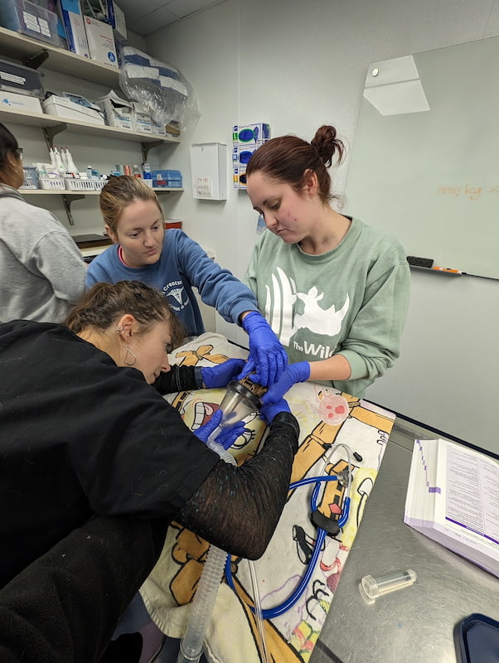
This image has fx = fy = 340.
Q1. How far away from the viewer does the cardboard box on shelf near column 71, row 110 sit?
A: 1606 mm
B: 3429 mm
C: 753 mm
A1. A

Q2. What depth would a depth sensor at the camera report for the woman in green sweatshirt near column 322, row 269?
A: 446 mm
B: 911 mm
A2. B

Q3. Estimate the real-world distance between the point at column 459, row 223 and the woman in green sweatshirt near column 322, row 269.
A: 464 mm
B: 258 mm
C: 833 mm
A3. C

Q4. Next: depth of the point at column 394, row 209 minus depth of the point at column 171, row 494.
A: 3664 mm
B: 1027 mm
C: 1940 mm
A4. B

Q5. Who is nearer to the camera, the purple nitrile glove near column 264, row 350 or the stethoscope near column 322, row 528?
A: the stethoscope
B: the purple nitrile glove
A5. A

